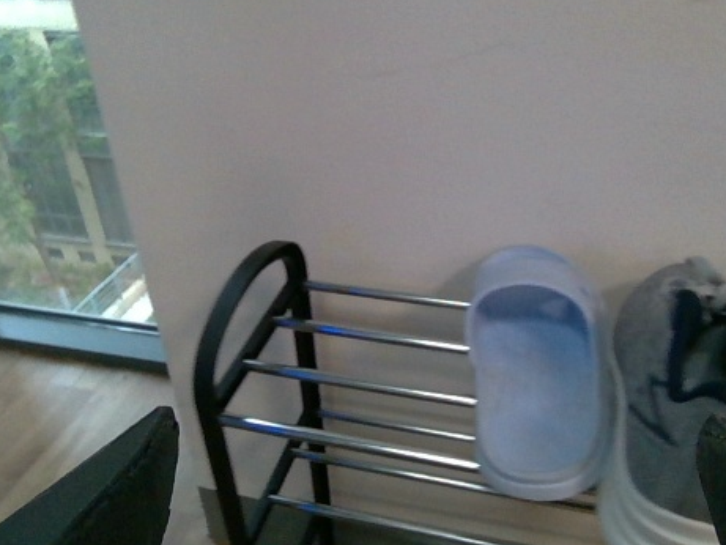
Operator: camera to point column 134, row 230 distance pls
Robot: 0.655 m
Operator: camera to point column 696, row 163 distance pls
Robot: 0.478 m
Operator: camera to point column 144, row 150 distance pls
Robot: 0.604 m
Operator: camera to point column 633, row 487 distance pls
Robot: 0.352 m
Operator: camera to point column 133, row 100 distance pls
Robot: 0.580 m
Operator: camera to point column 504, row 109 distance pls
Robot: 0.498 m
